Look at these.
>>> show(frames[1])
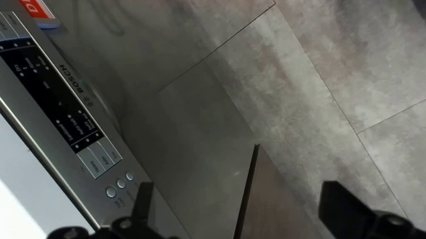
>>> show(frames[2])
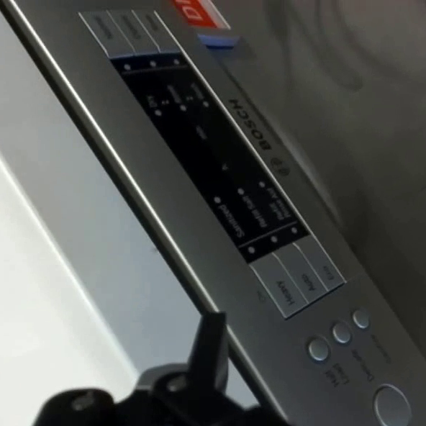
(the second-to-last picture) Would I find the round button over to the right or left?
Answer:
left
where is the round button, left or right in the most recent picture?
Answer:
right
